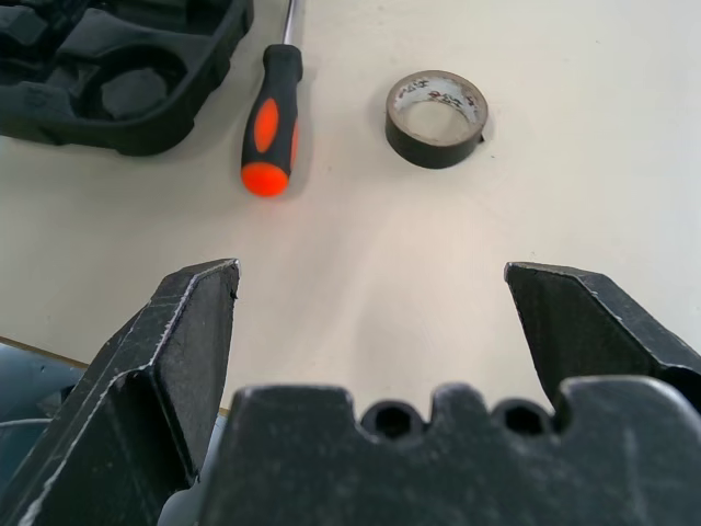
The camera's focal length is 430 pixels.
Could you check which is nearer to the camera, pixel (352, 500) or the tape roll at pixel (438, 105)?
Answer:
pixel (352, 500)
Which one is farther, camera-wise: pixel (259, 95) or pixel (18, 340)?
Answer:
pixel (259, 95)
How far do you reckon pixel (186, 328) is from the tape roll at pixel (438, 105), in m? Number only.
Answer:
0.210
Give the depth of pixel (479, 115) relative to the camera. I need it in m. Number only.
Answer:
0.233
Tell me the distance from the camera to pixel (372, 104). I need it in m. Number only.
Answer:
0.255
How far off is pixel (186, 328) from whoever took this picture, in m? Number only.
Answer:
0.069
Give the depth of pixel (268, 201) relative to the camera. I need it in m. Number only.
Answer:
0.224
